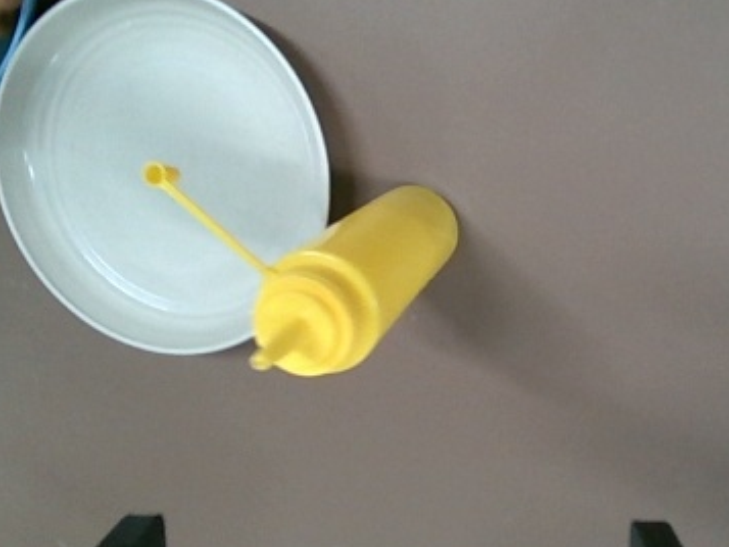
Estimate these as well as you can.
Prompt: Depth estimate for the surface at [96, 307], please. Answer in cm. Answer in a sentence.
Response: Looking through the camera, the surface at [96, 307] is about 47.4 cm away.

Prompt: Let me check the distance from the surface at [27, 5] to the surface at [621, 441]. Answer in cm. Answer in a sentence.
Response: The surface at [27, 5] and the surface at [621, 441] sit about 38.6 cm from each other.

Prompt: quick check: the surface at [190, 321] or the surface at [721, 282] closer to cam? Answer in a sentence.
Response: Of the surface at [721, 282] and the surface at [190, 321], the one nearer the lens is the surface at [721, 282].

Prompt: Depth-wise, the surface at [499, 537] or the surface at [307, 250]: which comes first? Answer in a sentence.
Response: Comparing the surface at [499, 537] and the surface at [307, 250], the smaller distance from the camera belongs to the surface at [307, 250].

Prompt: How far is the surface at [621, 441] from me, looking through this camera? Answer in cm. Answer in a sentence.
Response: The surface at [621, 441] sits 40.7 cm from the camera.

Prompt: Checking: how far is the surface at [27, 5] from my camera right now? Answer in cm. Answer in a sentence.
Response: Looking through the camera, the surface at [27, 5] is about 42.7 cm away.

Prompt: Judging from the image, how far is the surface at [96, 307] from the surface at [307, 250]? Answer in cm. Answer in a sentence.
Response: The surface at [307, 250] lies at a distance from the surface at [96, 307] of about 22.2 cm.

